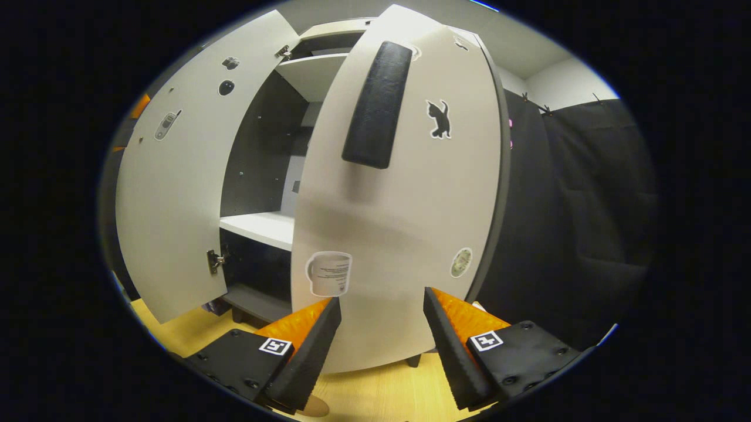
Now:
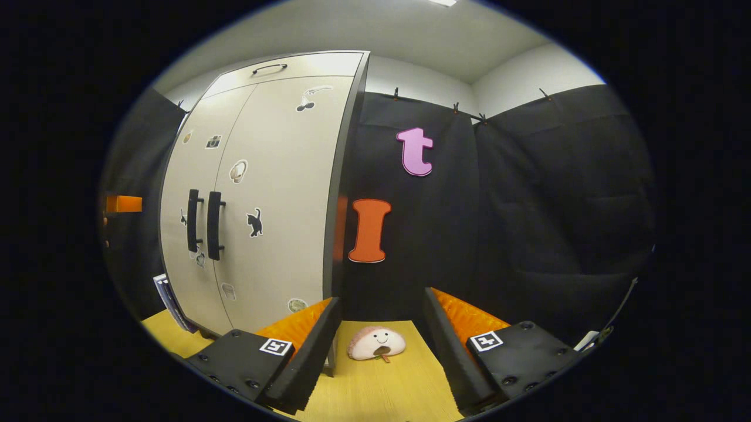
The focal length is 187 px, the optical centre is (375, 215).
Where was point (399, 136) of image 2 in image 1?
hidden
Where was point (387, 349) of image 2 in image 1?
hidden
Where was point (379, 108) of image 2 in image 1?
hidden
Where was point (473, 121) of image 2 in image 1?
[540, 111]
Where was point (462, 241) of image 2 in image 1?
[535, 222]
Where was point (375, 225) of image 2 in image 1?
hidden
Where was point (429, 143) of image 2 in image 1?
[511, 124]
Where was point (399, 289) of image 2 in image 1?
hidden
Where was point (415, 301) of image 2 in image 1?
[487, 281]
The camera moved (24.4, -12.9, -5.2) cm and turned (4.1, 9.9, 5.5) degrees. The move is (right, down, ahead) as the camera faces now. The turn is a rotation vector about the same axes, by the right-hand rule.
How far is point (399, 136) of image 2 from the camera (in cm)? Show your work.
In image 1: hidden, so can't triangulate
Depth: about 85.6 cm
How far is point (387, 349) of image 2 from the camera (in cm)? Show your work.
In image 1: hidden, so can't triangulate
Depth: about 52.4 cm
